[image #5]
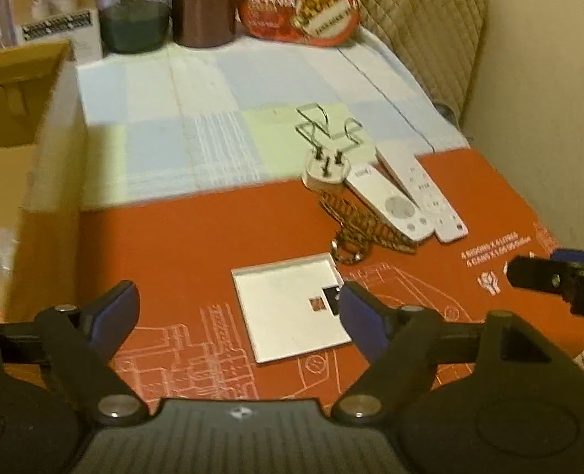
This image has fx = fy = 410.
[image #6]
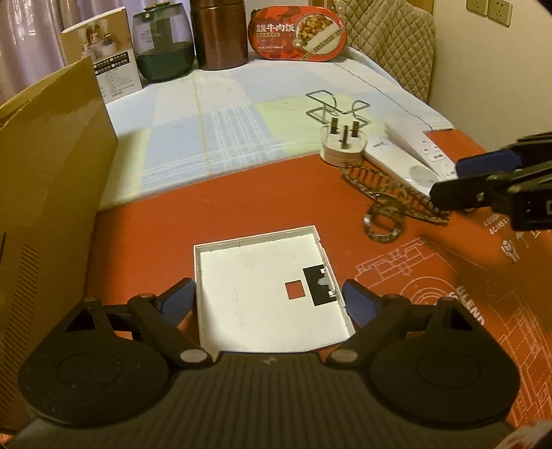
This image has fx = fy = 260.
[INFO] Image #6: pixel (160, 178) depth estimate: 9.4 inches
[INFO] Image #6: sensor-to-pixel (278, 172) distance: 9.4 inches
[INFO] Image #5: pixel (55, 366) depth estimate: 2.7 inches
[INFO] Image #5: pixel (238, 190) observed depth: 16.3 inches
